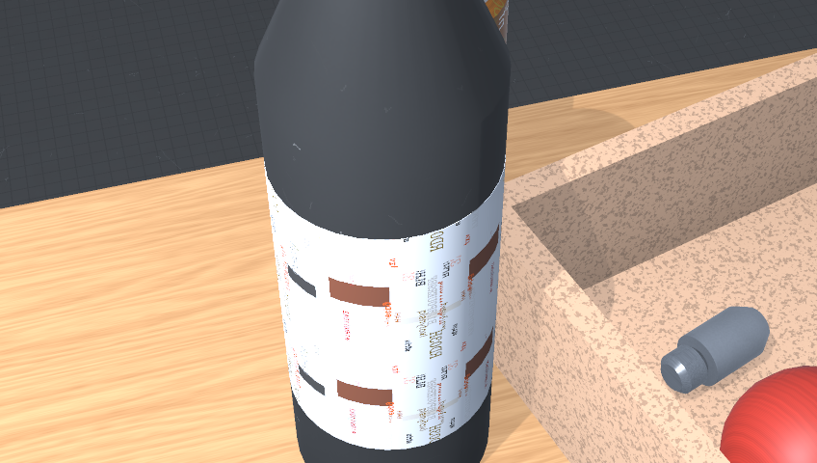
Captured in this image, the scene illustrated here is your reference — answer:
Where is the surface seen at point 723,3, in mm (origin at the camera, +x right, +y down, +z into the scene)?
(508, -368, 2218)

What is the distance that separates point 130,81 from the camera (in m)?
2.099

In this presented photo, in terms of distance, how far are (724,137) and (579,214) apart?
72mm

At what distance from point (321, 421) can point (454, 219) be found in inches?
4.57

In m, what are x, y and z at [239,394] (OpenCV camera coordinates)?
(-0.068, 0.066, 0.553)

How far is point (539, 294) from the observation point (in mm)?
497

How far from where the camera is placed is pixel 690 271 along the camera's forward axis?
59.2 cm

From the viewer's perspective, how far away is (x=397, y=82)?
1.222 feet

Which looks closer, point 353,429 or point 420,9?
point 420,9

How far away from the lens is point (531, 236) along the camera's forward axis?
0.509 metres

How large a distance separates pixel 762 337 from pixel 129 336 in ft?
0.850

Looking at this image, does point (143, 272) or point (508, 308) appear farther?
point (143, 272)

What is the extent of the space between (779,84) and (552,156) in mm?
120

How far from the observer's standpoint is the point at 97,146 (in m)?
2.002

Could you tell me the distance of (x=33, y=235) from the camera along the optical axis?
24.16 inches

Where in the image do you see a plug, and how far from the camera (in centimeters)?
[715,349], 53.6 centimeters

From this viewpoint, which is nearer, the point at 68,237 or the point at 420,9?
the point at 420,9

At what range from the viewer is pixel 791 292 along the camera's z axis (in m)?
0.584
